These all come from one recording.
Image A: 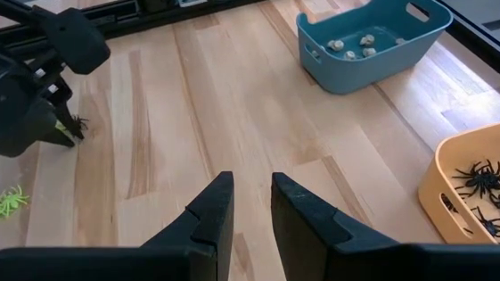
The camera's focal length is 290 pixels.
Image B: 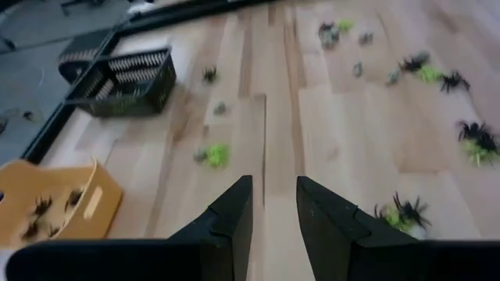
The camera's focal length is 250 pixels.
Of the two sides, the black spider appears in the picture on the right.
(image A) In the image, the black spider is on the right.
